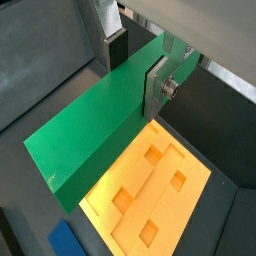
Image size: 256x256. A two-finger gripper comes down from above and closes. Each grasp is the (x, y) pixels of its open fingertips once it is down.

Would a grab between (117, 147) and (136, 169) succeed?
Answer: No

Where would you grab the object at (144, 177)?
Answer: [[128, 166], [148, 189]]

